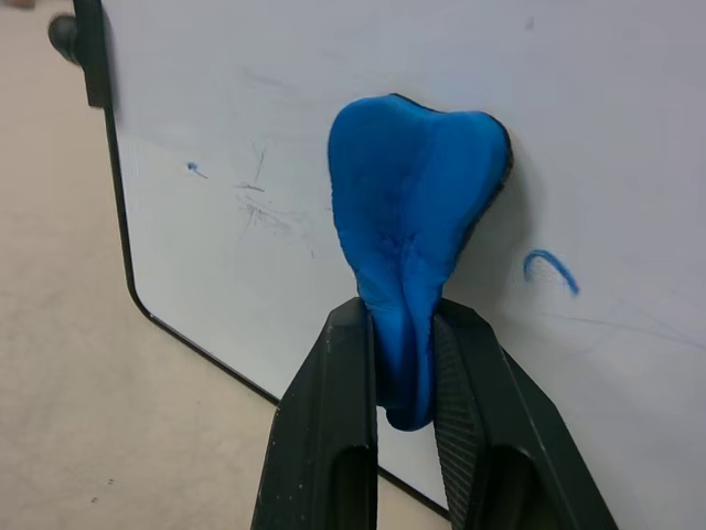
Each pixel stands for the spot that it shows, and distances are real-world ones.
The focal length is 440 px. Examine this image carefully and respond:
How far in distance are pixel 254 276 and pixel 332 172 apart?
0.060 metres

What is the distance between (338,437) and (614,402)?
75mm

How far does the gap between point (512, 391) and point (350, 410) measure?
25 mm

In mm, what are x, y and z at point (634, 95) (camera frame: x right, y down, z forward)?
(50, -29, 74)

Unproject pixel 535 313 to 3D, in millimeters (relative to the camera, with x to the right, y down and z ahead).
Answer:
(43, 11, 100)

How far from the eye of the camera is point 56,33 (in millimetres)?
126

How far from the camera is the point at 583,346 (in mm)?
97

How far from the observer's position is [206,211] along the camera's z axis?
13.8 cm

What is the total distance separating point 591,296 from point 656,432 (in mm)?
36

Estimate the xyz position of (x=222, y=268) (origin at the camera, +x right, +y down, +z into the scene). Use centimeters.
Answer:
(-4.2, 0.1, 14.5)

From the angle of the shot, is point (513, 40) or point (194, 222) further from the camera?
point (194, 222)

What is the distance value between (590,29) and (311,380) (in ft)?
0.249

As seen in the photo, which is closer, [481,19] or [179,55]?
[481,19]

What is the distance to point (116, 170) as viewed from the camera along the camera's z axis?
152 millimetres

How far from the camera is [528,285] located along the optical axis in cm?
9.8

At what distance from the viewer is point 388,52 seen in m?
0.093

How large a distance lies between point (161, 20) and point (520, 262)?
4.37 inches

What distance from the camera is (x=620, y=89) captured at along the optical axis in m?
0.075

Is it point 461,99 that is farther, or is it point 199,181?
point 199,181

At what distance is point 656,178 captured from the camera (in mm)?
77

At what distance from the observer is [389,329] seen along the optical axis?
8.5 centimetres
